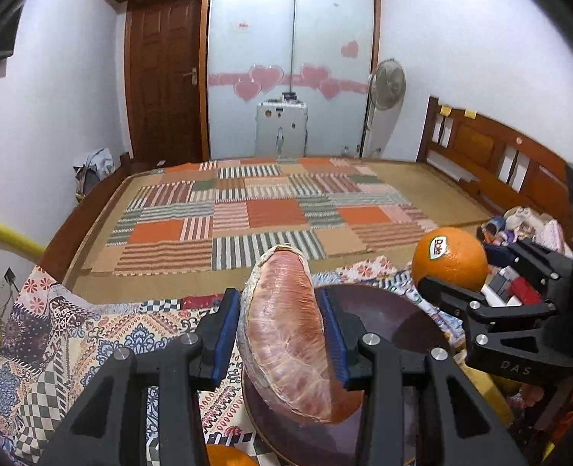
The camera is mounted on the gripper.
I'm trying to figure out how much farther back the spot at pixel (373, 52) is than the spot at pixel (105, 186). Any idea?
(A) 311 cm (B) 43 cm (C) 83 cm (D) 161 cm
C
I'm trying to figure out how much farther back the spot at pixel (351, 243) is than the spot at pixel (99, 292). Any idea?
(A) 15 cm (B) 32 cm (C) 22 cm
C
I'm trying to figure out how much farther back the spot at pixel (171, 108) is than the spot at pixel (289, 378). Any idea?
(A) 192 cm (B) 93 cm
A
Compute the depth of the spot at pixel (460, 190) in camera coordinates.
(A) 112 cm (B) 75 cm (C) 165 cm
A
